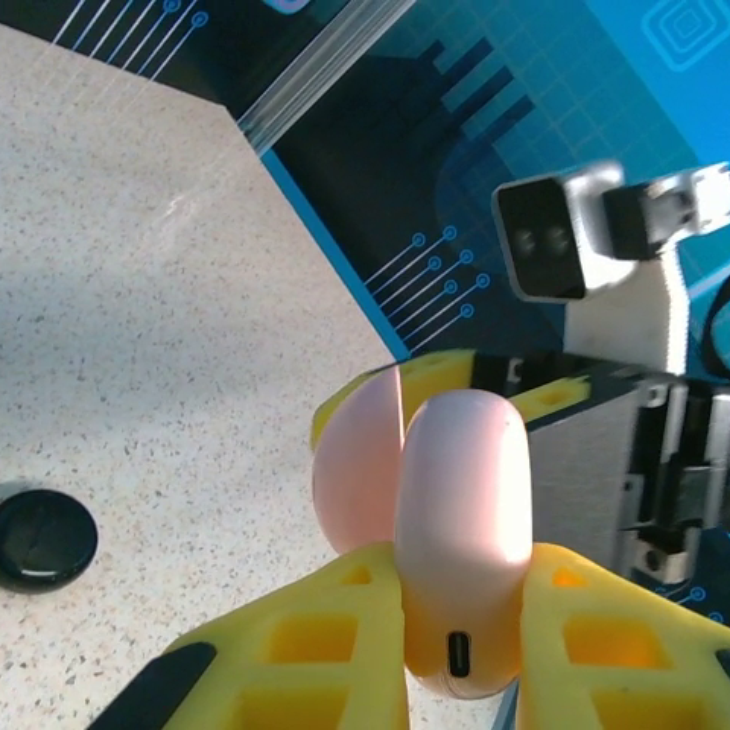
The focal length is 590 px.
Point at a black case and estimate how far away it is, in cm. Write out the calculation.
Pixel: (38, 534)
Opposite edges: (38, 488), (38, 592)
Apparent size = 592 - 488 = 104 px
True size ≈ 4.7 cm
Distance from the camera = focal length × true size / apparent size = 590 × 4.7 / 104 = 26.7 cm
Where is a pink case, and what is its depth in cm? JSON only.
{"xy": [464, 519], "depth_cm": 7.9}
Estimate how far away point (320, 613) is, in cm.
7.1
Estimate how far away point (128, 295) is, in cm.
42.6
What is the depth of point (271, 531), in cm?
40.8
